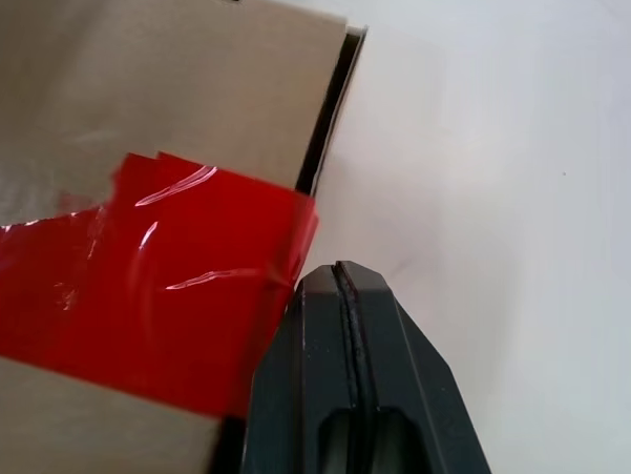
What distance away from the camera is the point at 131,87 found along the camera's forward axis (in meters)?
0.101

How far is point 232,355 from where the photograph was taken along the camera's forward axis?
81mm

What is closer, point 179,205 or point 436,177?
point 179,205

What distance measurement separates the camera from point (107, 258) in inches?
3.42

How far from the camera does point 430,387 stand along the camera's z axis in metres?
0.062

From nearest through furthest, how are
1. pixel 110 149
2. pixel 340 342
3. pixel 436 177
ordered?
pixel 340 342 → pixel 110 149 → pixel 436 177

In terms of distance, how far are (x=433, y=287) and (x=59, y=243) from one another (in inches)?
4.32

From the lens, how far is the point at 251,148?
0.319ft

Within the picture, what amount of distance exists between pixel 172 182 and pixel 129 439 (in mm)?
53

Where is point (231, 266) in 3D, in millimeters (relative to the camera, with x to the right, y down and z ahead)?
(-18, 6, 87)

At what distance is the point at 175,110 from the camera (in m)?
0.099

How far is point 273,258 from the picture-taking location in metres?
0.089

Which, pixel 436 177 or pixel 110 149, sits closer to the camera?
pixel 110 149

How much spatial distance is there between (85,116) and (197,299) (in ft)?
0.174

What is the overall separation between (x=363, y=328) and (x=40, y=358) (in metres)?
0.063

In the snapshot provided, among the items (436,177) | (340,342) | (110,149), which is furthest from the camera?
(436,177)

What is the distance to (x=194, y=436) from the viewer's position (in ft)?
0.251

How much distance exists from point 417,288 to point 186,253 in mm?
82

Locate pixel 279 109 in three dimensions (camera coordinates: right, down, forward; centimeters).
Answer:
(-0.9, -3.1, 10.0)

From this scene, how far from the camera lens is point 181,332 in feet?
0.271

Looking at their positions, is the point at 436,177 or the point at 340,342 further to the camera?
the point at 436,177

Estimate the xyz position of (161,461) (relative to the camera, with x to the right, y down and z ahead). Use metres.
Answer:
(-0.029, 0.042, 0.075)
